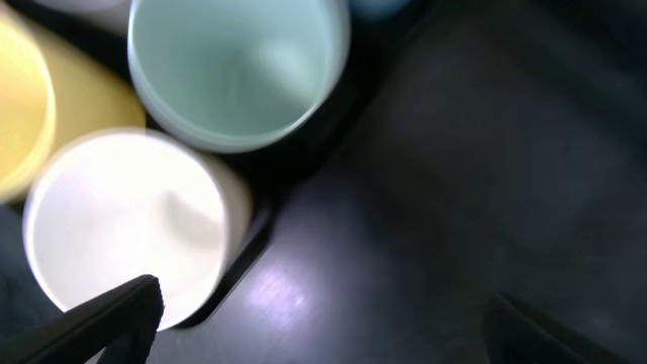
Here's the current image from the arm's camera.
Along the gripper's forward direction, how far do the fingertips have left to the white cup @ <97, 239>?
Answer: Something like 3.5 cm.
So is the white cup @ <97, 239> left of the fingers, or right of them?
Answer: Pretty sure it's left.
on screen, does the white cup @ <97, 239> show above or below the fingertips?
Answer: In the picture, the white cup @ <97, 239> is above the fingertips.
